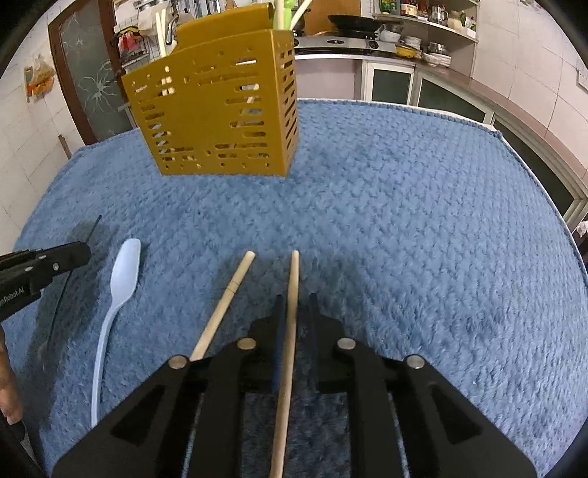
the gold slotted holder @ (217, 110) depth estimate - 0.153m
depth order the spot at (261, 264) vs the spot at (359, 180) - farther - the spot at (359, 180)
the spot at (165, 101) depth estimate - 0.146m
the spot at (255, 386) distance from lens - 0.065m
